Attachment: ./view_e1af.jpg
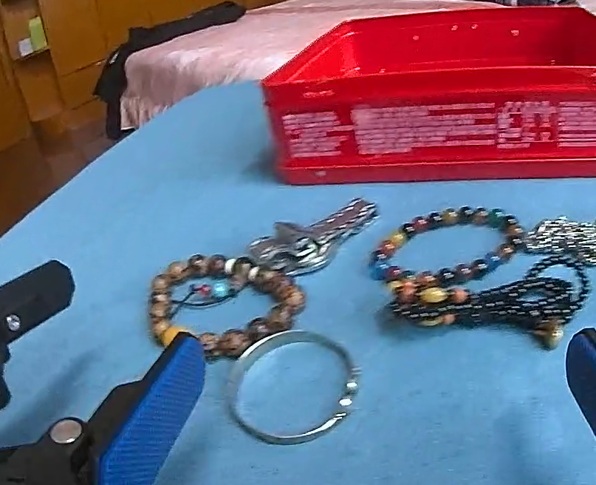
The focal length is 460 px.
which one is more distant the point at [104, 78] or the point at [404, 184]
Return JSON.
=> {"estimate": "point at [104, 78]"}
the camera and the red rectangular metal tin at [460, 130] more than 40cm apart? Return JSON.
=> {"estimate": false}
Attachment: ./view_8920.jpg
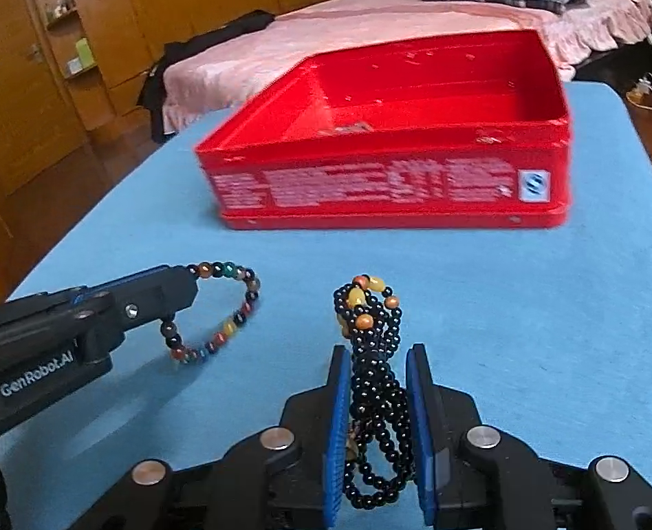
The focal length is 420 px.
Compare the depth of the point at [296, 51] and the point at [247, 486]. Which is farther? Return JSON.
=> {"estimate": "point at [296, 51]"}
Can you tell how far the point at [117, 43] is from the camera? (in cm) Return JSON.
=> {"estimate_cm": 254.5}
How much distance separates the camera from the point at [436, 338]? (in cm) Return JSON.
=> {"estimate_cm": 19.2}
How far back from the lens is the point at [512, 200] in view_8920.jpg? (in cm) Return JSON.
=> {"estimate_cm": 21.9}
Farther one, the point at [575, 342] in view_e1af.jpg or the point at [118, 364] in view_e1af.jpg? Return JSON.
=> {"estimate": "point at [118, 364] in view_e1af.jpg"}
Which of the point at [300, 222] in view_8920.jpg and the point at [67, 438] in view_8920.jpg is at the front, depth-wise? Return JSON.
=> {"estimate": "point at [67, 438] in view_8920.jpg"}
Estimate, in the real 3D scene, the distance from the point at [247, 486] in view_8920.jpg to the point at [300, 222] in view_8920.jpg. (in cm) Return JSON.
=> {"estimate_cm": 23.2}
